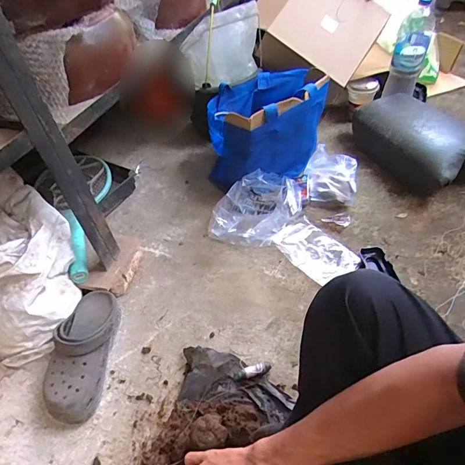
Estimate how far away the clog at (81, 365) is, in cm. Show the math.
Endpoints: (96, 290), (63, 422)
Real size ≈ 24.7 cm
Size in the image = √((96 - 63)² + (422 - 290)²) = 136 px
Focal length ≈ 370 px
Depth = focal length · real size / size in the image = 370 · 24.7 / 136 = 67.2 cm
